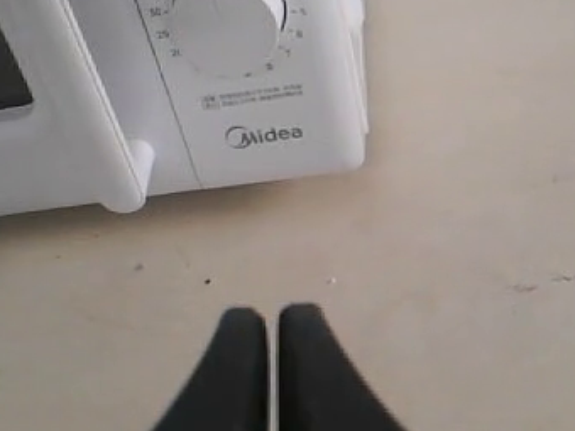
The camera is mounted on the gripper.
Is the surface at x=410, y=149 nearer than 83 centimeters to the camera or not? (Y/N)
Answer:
Y
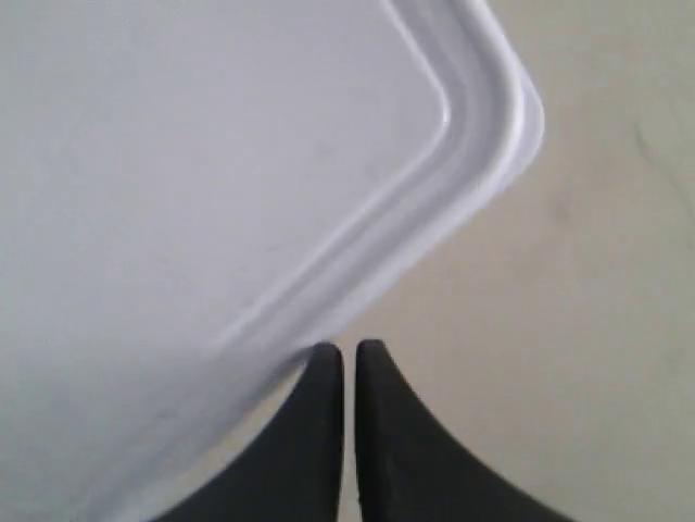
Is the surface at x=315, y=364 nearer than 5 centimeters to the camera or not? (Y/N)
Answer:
N
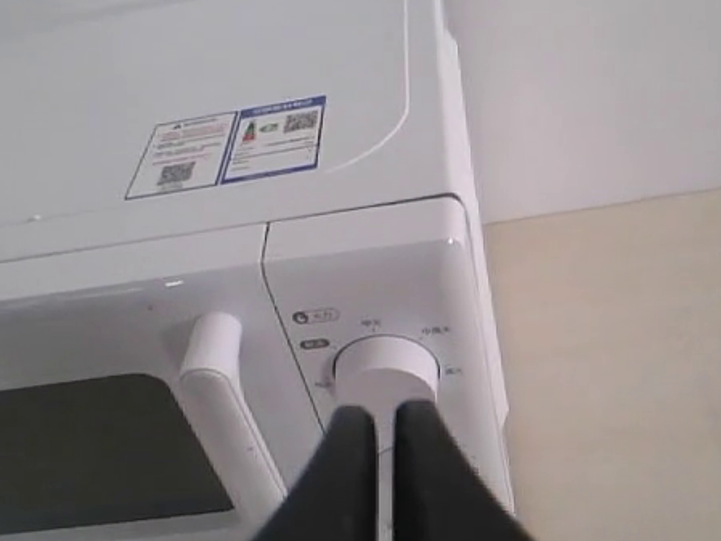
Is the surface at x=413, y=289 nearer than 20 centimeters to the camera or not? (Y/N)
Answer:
N
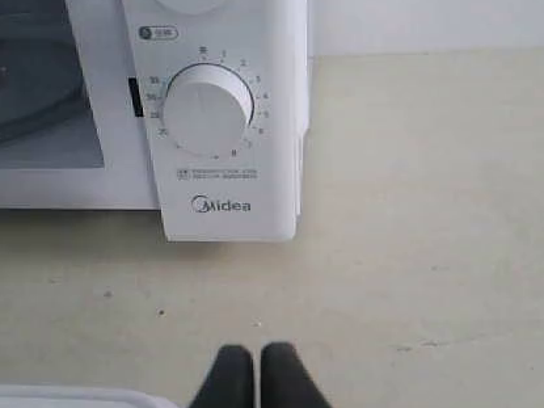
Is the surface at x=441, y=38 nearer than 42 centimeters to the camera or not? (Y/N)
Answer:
N
